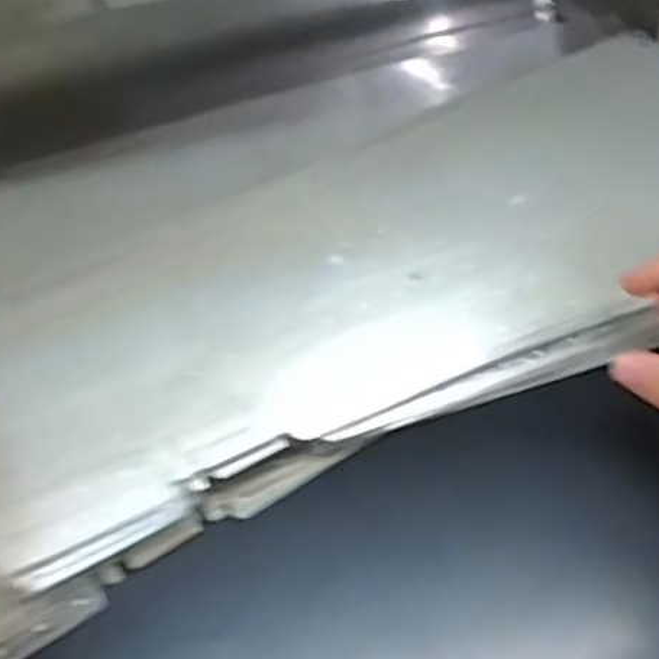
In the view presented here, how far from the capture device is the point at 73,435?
38.9cm

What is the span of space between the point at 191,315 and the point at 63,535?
11.6cm

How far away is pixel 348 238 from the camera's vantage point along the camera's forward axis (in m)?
0.433

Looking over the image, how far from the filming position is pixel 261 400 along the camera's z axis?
15.58 inches

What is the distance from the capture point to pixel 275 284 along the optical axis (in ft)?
1.399

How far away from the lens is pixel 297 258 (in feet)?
1.421

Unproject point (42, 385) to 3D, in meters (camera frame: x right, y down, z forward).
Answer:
(-0.134, 0.026, 0.403)

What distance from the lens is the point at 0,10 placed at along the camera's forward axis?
19.95 inches

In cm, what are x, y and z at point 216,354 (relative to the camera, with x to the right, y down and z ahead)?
(-5.4, 1.1, 40.9)

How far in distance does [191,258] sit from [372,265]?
0.098 m

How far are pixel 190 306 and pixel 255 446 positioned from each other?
8.3cm

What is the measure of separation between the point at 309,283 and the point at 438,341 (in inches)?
2.80

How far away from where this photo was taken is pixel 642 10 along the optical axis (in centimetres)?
59.5

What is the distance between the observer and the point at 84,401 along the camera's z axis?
1.302ft

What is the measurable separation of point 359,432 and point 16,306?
0.197 metres

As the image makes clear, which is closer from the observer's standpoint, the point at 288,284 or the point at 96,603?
the point at 96,603

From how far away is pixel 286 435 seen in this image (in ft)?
1.271

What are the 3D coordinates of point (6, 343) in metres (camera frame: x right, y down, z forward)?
(-0.158, 0.007, 0.423)

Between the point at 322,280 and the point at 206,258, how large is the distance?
0.066m
